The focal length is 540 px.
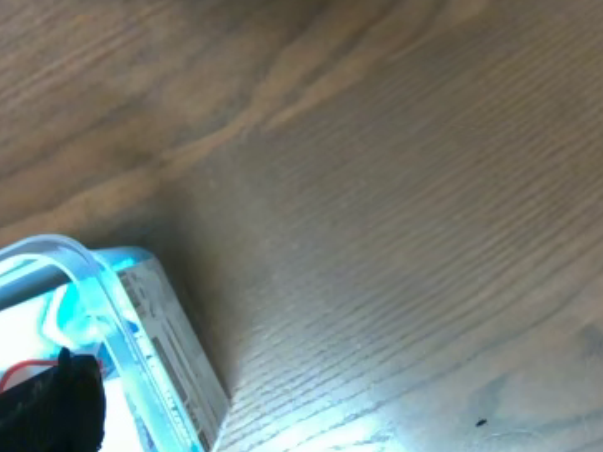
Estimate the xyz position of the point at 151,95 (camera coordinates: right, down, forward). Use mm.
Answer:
(-79, -70, 299)

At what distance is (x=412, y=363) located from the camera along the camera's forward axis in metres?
0.293

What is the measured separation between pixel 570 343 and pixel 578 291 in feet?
0.095

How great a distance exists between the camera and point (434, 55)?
283 mm

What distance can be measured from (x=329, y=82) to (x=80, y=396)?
228 mm

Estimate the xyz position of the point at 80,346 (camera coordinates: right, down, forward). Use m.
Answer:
(-0.104, 0.057, 0.272)

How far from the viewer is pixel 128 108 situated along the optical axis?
0.300 meters

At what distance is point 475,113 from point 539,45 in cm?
5.1

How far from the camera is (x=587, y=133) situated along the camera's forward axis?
27.7 centimetres

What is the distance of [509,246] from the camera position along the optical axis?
0.285 m

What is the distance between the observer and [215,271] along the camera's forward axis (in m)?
0.300

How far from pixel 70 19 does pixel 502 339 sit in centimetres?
29.2

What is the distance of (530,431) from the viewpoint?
11.38 inches

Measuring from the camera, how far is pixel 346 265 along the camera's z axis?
29.4 centimetres

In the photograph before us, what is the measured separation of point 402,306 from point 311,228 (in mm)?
66

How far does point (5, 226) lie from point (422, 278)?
0.226 m

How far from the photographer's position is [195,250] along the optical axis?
30.1cm

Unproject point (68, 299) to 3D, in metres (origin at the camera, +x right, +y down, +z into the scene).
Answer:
(-0.108, 0.035, 0.271)
